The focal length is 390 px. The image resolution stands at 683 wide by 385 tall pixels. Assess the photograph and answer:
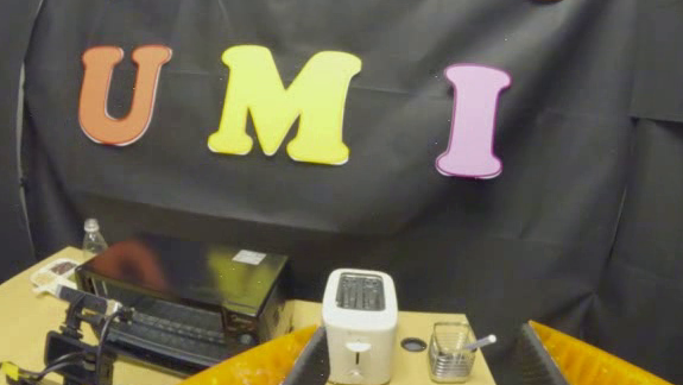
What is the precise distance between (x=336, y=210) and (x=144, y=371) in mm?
588

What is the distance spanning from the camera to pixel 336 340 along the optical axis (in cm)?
54.8

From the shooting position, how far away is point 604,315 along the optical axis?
2.564 feet

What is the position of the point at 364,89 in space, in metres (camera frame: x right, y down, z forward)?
(0.047, -0.268, 0.848)

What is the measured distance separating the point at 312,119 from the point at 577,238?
0.746 metres

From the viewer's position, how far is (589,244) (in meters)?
0.829

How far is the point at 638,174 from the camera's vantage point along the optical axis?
2.415 feet

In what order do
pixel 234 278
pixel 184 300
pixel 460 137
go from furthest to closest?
pixel 460 137 → pixel 234 278 → pixel 184 300

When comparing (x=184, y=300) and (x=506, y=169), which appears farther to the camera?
(x=506, y=169)

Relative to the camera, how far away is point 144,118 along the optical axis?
88.6cm

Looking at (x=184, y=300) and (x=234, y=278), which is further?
(x=234, y=278)

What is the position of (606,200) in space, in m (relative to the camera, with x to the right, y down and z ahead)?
(0.672, 0.027, 0.802)

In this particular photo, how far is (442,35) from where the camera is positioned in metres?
0.800

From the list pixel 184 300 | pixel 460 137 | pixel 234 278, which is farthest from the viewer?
pixel 460 137

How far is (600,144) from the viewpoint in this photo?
0.793 m

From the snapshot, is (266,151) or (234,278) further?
(266,151)

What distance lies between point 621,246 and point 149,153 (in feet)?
4.114

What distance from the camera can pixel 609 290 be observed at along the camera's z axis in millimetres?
782

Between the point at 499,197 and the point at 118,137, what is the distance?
100.6 cm

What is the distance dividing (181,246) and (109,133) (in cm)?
49.2

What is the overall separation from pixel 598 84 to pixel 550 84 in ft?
0.466

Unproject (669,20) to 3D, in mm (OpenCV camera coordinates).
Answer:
(794, -499, 586)

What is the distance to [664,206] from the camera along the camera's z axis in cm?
63.8
